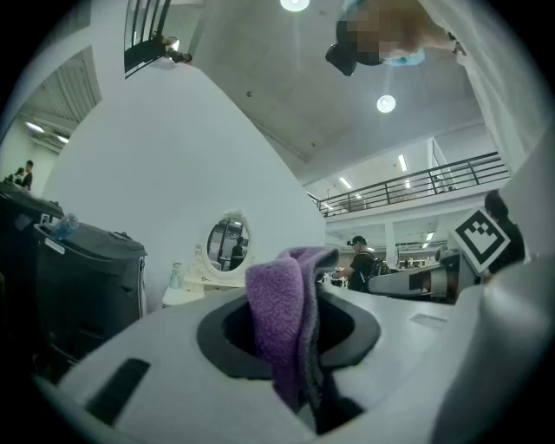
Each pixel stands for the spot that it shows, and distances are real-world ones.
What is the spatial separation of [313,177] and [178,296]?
18.200 ft

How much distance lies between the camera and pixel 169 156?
1.003m

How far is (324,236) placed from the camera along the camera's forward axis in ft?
8.408

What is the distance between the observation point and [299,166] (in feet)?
17.778

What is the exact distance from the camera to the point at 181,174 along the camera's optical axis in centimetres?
108.0

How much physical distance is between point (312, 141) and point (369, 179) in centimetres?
278.7

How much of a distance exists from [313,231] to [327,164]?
375.8cm

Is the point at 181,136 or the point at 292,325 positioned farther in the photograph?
the point at 181,136

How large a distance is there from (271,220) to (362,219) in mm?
3171

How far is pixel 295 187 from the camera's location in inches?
85.29

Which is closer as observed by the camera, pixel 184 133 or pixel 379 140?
pixel 184 133

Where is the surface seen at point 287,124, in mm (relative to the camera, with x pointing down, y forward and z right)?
(-3526, 4180, 234)

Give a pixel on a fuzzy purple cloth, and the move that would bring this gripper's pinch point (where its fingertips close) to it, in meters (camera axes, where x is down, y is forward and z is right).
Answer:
(282, 321), offset (0.002, -0.049, -0.007)

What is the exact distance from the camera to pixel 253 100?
3.459m

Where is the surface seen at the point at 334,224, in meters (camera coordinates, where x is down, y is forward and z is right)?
(0.125, 4.317, 1.825)

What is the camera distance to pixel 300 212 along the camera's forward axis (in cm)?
215.4

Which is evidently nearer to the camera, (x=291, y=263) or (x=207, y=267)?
(x=291, y=263)

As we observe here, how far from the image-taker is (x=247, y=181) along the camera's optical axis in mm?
1568
